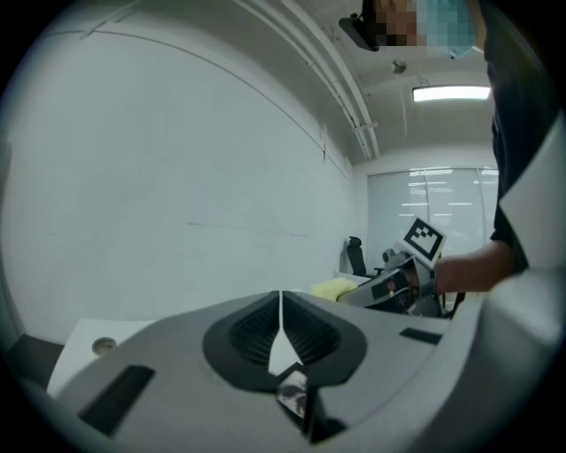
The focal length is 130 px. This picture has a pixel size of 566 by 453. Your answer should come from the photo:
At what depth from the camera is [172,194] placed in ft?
1.623

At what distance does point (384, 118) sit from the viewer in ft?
7.115

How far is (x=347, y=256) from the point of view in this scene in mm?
2275

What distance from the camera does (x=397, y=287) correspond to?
133mm

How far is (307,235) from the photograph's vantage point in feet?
4.188

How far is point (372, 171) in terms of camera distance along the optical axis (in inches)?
94.63

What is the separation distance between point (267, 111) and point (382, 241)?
8.798 feet

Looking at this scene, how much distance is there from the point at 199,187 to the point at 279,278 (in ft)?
2.689

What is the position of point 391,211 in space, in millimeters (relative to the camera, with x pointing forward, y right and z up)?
(2135, 2062, 282)

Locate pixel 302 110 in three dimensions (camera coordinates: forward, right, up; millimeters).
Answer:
(1322, 241, 1431)

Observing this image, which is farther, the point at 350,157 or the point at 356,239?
the point at 350,157

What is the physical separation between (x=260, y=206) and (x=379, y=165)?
2.859 metres

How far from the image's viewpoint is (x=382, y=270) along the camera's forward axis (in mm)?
1952

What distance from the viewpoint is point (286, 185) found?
1055 mm

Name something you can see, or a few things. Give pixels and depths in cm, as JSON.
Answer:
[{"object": "cloth", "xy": [335, 288], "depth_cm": 18.9}]

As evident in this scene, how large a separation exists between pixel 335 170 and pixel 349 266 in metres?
1.807

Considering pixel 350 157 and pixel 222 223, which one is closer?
pixel 222 223
